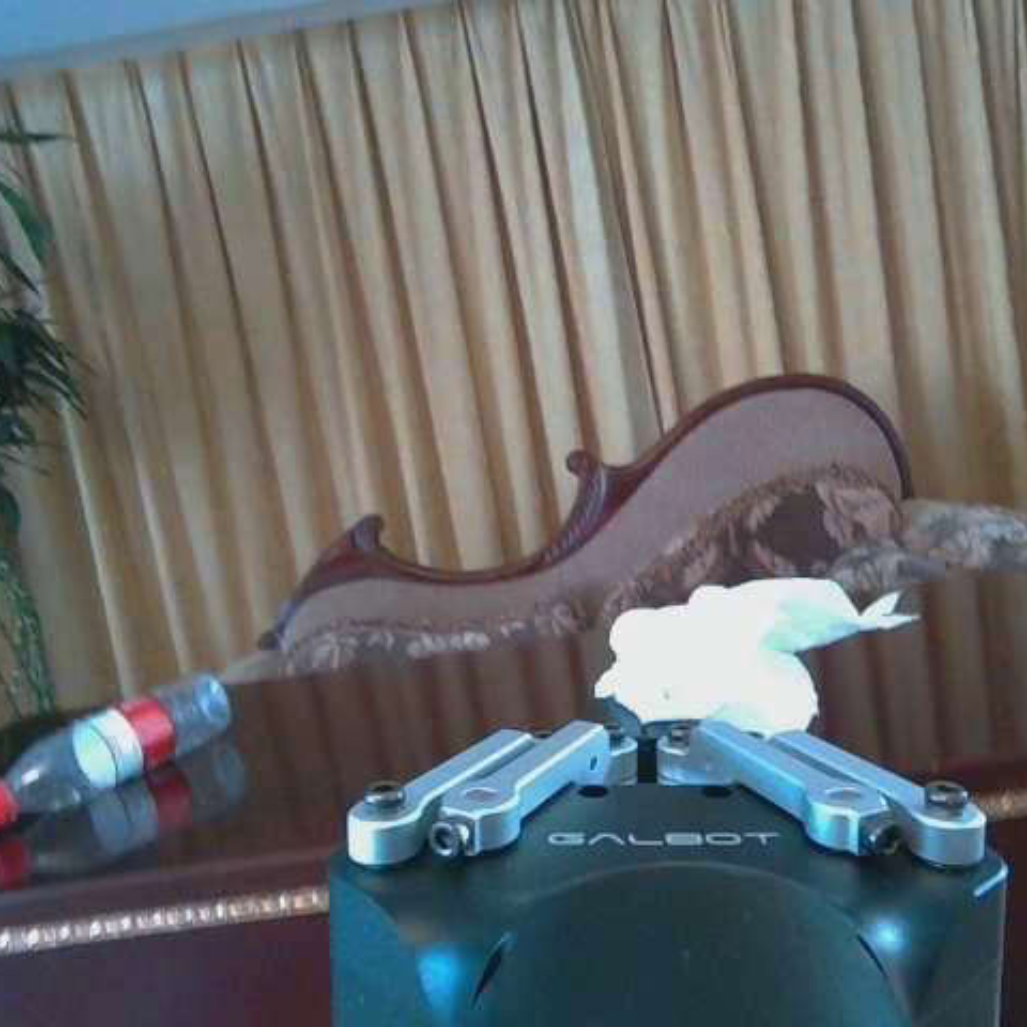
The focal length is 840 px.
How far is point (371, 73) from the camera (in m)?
2.524
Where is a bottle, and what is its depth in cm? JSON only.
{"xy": [125, 739], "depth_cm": 70.6}
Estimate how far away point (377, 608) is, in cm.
209.3
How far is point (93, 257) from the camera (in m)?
2.594
